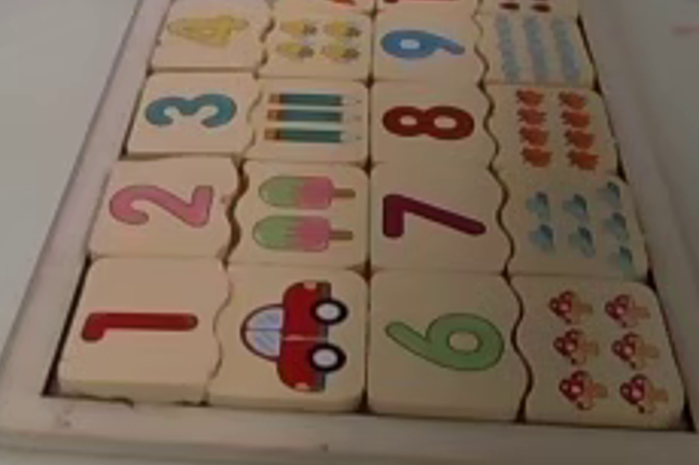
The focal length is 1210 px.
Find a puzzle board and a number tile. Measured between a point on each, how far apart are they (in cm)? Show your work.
Puzzle board: at (363, 235), depth: about 24.6 cm
Number tile: at (296, 320), depth: about 22.5 cm
Difference in the image plane: about 2.0 cm
Depth difference = 24.6 - 22.5 = 2.1 cm
Total distance = sqrt(difference in the image plane^2 + depth difference^2) = sqrt(2.0^2 + 2.1^2) = 2.9 cm
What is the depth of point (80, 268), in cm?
23.9
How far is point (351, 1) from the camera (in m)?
0.33
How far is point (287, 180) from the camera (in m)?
0.26
